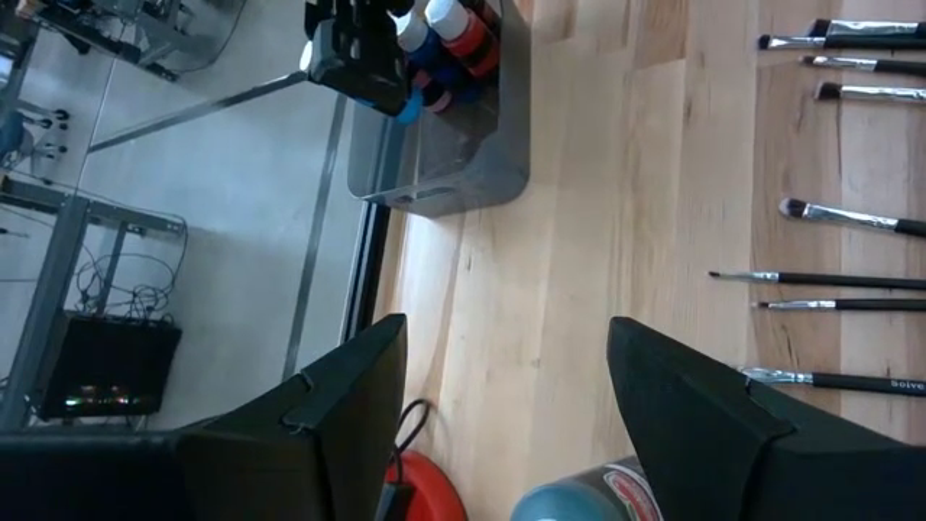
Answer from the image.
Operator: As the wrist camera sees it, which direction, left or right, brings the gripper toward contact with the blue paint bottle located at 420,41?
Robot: Left.
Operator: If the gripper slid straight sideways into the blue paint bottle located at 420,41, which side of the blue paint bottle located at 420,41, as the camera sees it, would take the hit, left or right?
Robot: Right.
